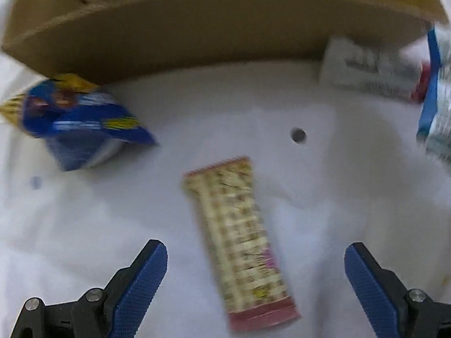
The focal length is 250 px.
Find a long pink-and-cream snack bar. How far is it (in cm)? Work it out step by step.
Position in the image: (239, 241)
Edges: (209, 256), (268, 237)
Size in pixels = √((268 − 209)² + (256 − 237)²) = 62 px
True size ≈ 3.5 cm
Depth = focal length × true size ÷ size in pixels = 250 × 3.5 ÷ 62 = 14.1 cm
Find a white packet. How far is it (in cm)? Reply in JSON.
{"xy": [369, 68], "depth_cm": 15.2}
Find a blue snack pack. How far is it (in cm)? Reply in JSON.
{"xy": [81, 120], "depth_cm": 9.8}
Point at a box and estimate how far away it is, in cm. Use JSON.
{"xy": [189, 28], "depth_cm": 10.9}
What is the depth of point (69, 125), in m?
0.095
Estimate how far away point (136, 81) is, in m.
0.153
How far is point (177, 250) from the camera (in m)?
0.132
